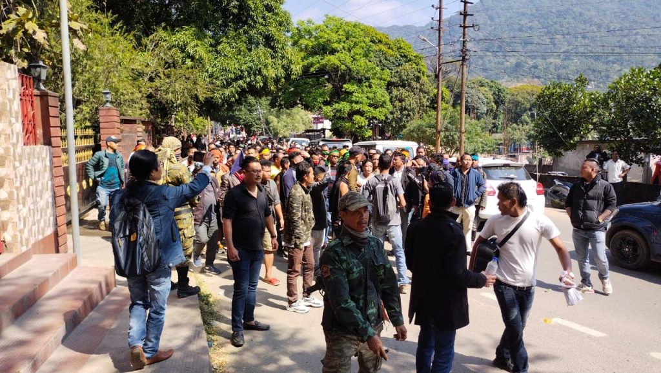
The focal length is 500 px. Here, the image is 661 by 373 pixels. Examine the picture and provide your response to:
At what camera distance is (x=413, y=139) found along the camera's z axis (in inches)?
1332

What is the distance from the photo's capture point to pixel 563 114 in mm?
20016

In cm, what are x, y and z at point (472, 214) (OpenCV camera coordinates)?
(236, 47, 840)

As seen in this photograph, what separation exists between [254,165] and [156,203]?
125 cm

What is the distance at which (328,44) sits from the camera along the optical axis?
1375 inches

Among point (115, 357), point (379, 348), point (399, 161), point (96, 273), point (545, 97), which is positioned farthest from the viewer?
point (545, 97)

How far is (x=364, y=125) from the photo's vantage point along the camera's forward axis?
36.0 meters

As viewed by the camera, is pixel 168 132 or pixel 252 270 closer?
pixel 252 270

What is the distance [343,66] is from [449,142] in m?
9.36

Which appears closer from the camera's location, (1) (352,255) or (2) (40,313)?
(1) (352,255)

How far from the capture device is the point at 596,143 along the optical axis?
835 inches

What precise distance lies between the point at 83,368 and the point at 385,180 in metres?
4.19

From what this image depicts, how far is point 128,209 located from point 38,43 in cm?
785

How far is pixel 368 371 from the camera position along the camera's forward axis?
10.4ft

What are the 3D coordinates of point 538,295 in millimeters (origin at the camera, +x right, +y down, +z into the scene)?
(2773, 1453, 6719)

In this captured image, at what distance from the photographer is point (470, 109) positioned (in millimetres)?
65312

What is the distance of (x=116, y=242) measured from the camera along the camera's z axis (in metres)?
3.67

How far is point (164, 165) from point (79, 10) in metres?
10.5

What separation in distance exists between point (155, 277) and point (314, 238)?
316 cm

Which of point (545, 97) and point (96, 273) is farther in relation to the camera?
point (545, 97)

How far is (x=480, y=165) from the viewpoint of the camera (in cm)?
1089

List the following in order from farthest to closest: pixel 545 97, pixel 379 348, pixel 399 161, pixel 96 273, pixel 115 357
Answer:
pixel 545 97
pixel 399 161
pixel 96 273
pixel 115 357
pixel 379 348

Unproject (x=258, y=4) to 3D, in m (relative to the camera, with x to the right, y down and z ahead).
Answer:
(-3.18, -8.05, 22.30)
